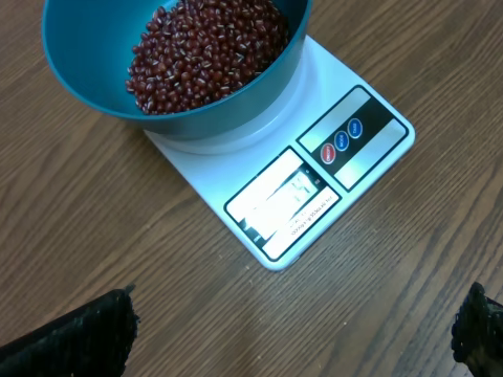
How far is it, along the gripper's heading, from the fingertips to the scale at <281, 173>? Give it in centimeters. 15.9
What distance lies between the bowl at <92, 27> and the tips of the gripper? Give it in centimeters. 24.7
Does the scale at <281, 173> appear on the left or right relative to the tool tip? left
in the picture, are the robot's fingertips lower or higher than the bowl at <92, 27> lower
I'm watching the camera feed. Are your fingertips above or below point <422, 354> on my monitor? above
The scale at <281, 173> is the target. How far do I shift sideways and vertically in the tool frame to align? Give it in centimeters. 1.5 left; 2.7 down
